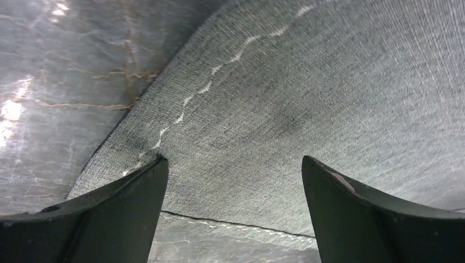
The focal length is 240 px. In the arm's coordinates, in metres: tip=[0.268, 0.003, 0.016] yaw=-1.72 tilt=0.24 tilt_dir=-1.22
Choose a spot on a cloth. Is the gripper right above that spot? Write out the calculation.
Cloth: pixel (325, 79)
Spot straight below the gripper: (230, 150)
Offset right in the picture ≈ 0.054 m
Offset up in the picture ≈ 0.047 m
Picture right, in the arm's axes = (cos(yaw), sin(yaw)) = (cos(-1.72), sin(-1.72)) = (-0.149, -0.989)
Picture up, in the arm's axes = (-sin(yaw), cos(yaw)) = (0.989, -0.149)
Move = offset right × picture right + offset up × picture up = 0.054 × (-0.149, -0.989) + 0.047 × (0.989, -0.149) = (0.038, -0.060) m
New position = tip + move = (0.268, 0.003) + (0.038, -0.060) = (0.306, -0.057) m
Length of the move = √(0.038² + (-0.060)²) = 0.071 m
Lined up (within 0.02 m)? 0.071 ≥ 0.02, so no
